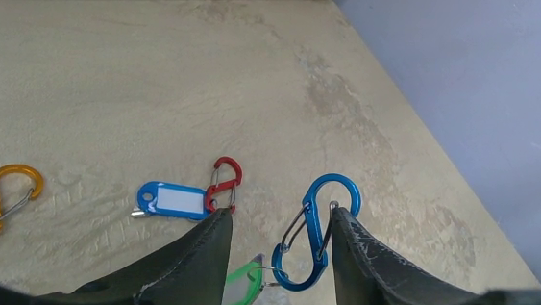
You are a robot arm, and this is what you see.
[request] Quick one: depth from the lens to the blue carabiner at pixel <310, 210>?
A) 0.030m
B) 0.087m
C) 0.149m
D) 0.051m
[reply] C)
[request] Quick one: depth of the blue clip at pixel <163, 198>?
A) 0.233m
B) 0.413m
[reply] A)
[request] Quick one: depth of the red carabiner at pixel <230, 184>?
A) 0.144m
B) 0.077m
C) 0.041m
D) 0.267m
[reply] D)
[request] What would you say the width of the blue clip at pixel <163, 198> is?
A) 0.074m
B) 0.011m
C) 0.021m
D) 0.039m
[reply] C)
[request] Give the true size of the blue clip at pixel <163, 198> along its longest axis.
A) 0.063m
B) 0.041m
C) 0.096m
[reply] B)
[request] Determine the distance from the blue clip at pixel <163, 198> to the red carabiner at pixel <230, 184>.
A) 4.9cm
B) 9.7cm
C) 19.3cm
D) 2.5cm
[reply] A)
